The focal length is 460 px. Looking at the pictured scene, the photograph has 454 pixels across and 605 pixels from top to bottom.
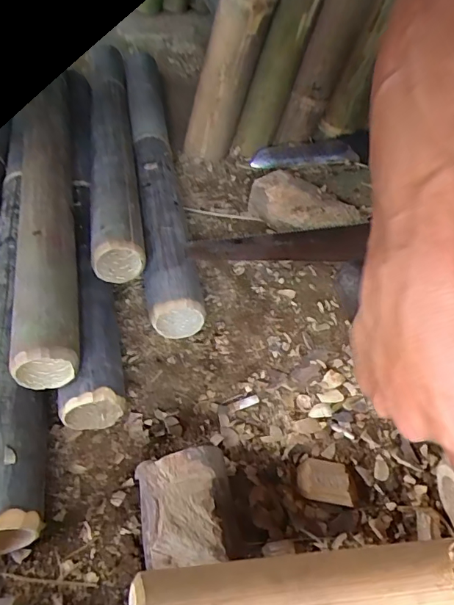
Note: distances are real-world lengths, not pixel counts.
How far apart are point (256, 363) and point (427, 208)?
0.969ft

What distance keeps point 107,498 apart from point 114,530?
0.090ft

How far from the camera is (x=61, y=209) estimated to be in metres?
0.49

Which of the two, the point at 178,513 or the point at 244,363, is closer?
the point at 178,513

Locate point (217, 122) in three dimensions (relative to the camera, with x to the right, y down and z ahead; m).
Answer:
(-0.014, -0.276, 0.711)

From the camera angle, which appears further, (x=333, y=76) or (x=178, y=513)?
(x=333, y=76)

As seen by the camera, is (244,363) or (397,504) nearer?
(397,504)

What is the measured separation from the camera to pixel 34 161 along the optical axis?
0.53 m

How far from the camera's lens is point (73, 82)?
0.69m

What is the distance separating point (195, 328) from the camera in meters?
0.50

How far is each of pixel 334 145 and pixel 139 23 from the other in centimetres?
53.8

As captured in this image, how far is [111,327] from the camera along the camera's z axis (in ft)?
1.53

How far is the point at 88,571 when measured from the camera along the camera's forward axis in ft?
1.16

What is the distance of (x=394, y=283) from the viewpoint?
240mm

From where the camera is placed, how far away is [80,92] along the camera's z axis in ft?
2.25

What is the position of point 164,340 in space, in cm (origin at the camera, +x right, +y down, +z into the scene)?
(-6.8, 4.2, 50.9)

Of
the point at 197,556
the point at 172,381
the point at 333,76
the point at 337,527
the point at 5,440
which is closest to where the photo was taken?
the point at 197,556

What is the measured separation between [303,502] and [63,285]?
29.1cm

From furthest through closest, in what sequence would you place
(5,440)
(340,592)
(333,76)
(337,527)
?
(333,76)
(337,527)
(5,440)
(340,592)

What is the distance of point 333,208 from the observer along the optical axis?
635mm

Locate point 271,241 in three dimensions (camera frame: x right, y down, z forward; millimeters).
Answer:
(53, -72, 550)

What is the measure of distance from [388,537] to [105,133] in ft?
1.87

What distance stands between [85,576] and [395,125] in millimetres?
383
